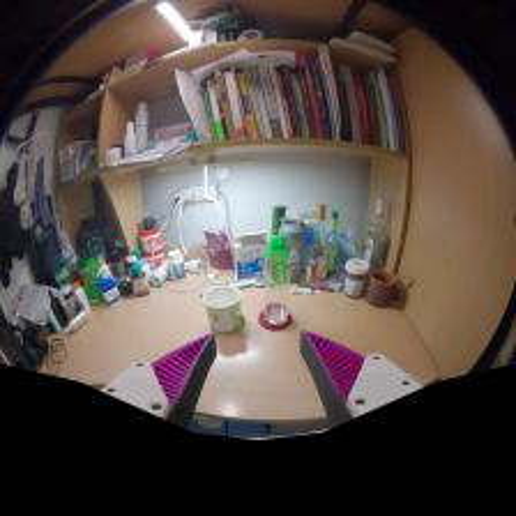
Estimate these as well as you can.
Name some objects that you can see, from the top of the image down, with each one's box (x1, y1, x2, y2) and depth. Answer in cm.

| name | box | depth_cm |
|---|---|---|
| book | [235, 69, 258, 138] | 44.7 |
| book | [223, 71, 246, 138] | 43.6 |
| book | [290, 71, 311, 138] | 45.4 |
| white bottle | [136, 104, 147, 152] | 49.6 |
| white bottle | [124, 122, 136, 157] | 47.0 |
| clear glass bottle | [364, 198, 389, 270] | 59.8 |
| gray shaker bottle | [279, 217, 306, 283] | 61.2 |
| brown mug | [366, 270, 405, 309] | 51.0 |
| white mug | [203, 286, 246, 332] | 53.0 |

